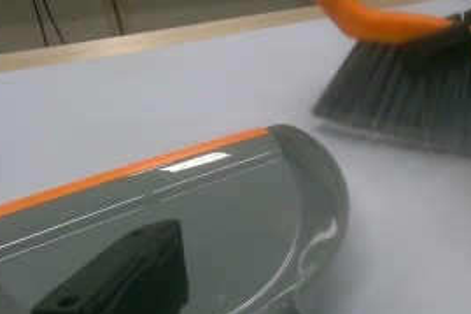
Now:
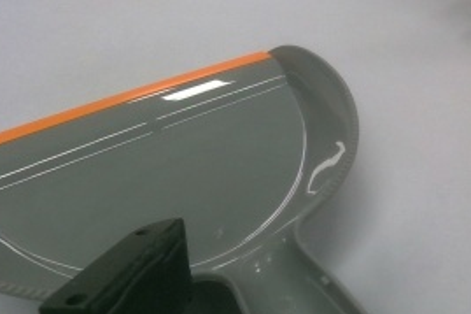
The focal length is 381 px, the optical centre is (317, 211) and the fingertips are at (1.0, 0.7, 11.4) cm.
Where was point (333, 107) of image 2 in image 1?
[325, 181]
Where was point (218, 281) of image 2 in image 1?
out of view
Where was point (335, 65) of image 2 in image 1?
[324, 143]
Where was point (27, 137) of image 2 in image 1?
[39, 206]
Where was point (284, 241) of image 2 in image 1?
[284, 306]
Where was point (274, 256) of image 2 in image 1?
out of view
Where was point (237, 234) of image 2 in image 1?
[238, 299]
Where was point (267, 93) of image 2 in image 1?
[263, 167]
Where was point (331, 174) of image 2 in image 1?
[325, 247]
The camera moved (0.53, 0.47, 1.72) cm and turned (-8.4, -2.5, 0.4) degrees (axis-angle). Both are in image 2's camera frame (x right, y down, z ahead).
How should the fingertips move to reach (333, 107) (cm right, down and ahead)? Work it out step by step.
Match in image 1: (325, 181)
Lens distortion: small
With the camera's turn undone = (325, 181) rotated by (8.4, 2.5, -0.4) degrees = (342, 123)
Shift in y = 123 - 107 = 16 px
Pixels from centre = 123 - 211 = -88 px
Depth = (focal length * move down - pixels from centre * move ahead) / shift = (381 * 0.47 - (-88) * 1.72) / 16 = (179.07 - (-151.36)) / 16 = 330.43 / 16 = 20.7 cm
Right of the camera = (x - centre x) * depth / focal length = (333 - 317) * 20.7 / 381 = 0.9 cm
Down from the camera = (y - centre y) * depth / focal length = (107 - 211) * 20.7 / 381 = -5.7 cm
Offset = (right, down, depth) - fingertips = (0.9, -5.7, 20.7) - (1.0, 0.7, 11.4) = (-0.1, -6.4, 9.3) cm
If I closed now, would that point be between the fingertips? no
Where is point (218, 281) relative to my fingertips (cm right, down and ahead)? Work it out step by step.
Match in image 1: out of view, so can't triangulate
Depth by eye: about 14.8 cm
Right of the camera = (x - centre x) * depth / focal length = (218 - 317) * 14.8 / 381 = -3.8 cm
Down from the camera = (y - centre y) * depth / focal length = (281 - 211) * 14.8 / 381 = 2.7 cm
Offset = (right, down, depth) - fingertips = (-3.8, 2.7, 14.8) - (1.0, 0.7, 11.4) = (-4.8, 2.0, 3.4) cm
If I closed now, would that point be between the fingertips? no
